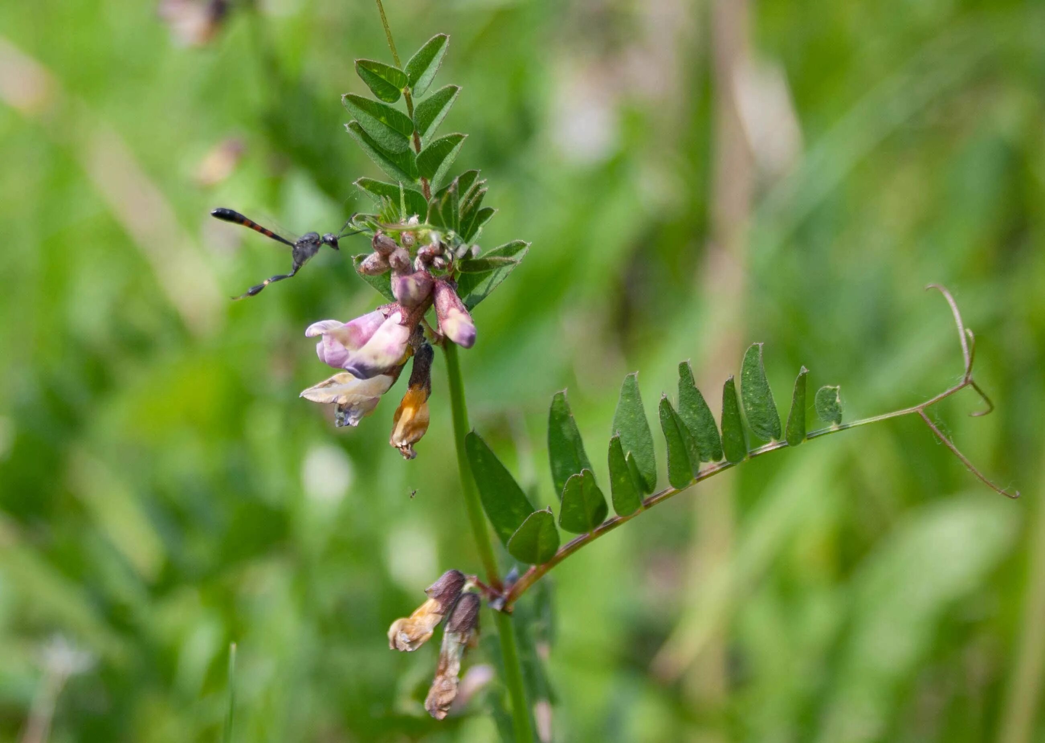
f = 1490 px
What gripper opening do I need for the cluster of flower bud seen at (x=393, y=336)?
That'd be about 2.1 cm.
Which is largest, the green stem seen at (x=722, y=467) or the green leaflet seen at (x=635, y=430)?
The green stem is the larger one.
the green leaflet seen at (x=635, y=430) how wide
0.4 cm, roughly.
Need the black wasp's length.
I'd put the black wasp at 1.5 cm.
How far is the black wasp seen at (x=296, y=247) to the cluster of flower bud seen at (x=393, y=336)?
Somewhere around 2.2 cm.
